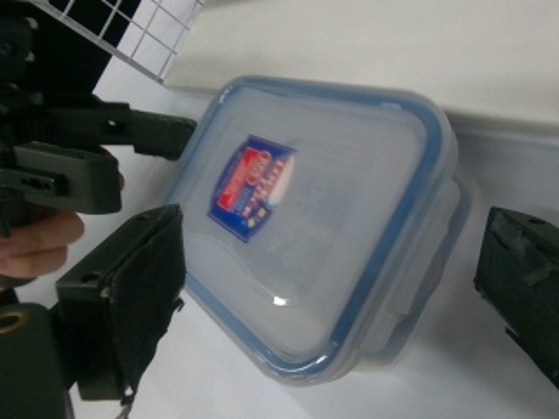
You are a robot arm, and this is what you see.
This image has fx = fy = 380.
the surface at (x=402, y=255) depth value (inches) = 4
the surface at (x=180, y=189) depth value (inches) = 7
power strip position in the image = no power strip visible
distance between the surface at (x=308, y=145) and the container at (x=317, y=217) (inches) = 1
